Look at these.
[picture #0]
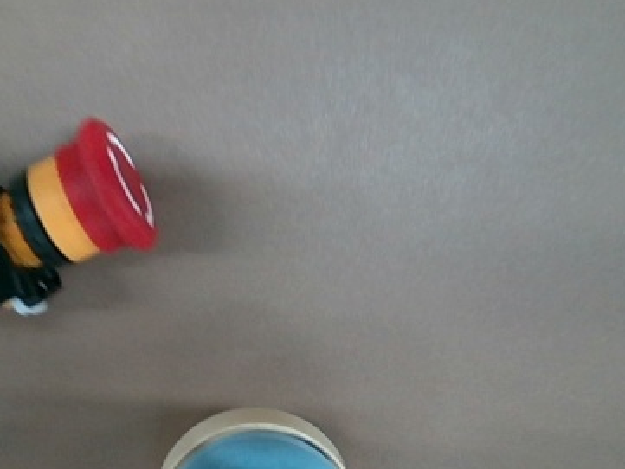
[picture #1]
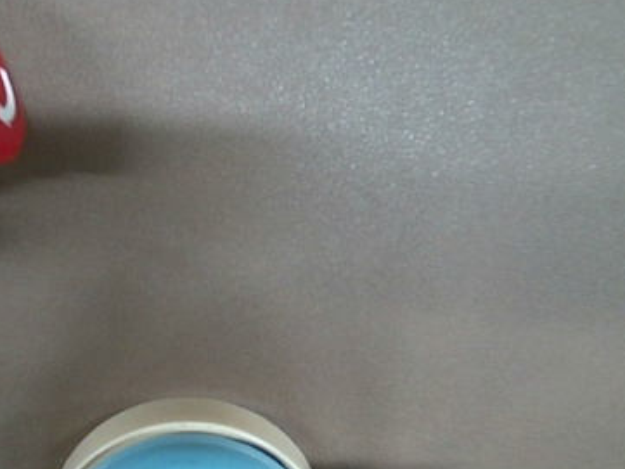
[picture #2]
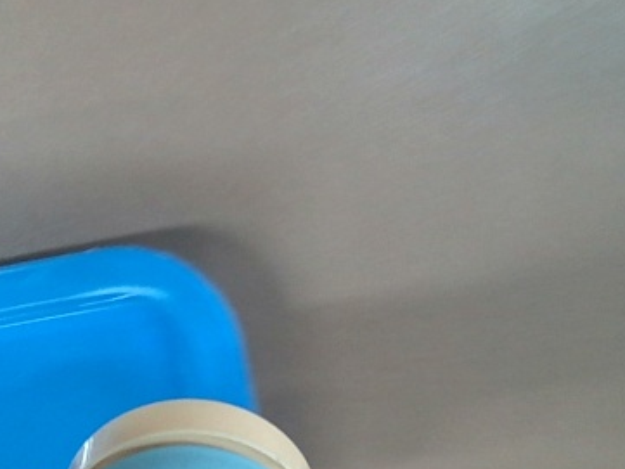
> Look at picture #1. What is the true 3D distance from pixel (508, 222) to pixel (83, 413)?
10.3cm
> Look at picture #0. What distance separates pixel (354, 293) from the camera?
21.3cm
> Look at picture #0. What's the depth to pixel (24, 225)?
16.9cm
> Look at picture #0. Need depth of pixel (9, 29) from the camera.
19.0cm
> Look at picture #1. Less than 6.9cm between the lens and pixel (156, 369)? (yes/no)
No
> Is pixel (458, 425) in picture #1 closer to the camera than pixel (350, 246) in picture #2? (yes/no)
Yes
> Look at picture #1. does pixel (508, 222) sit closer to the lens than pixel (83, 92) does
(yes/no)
No
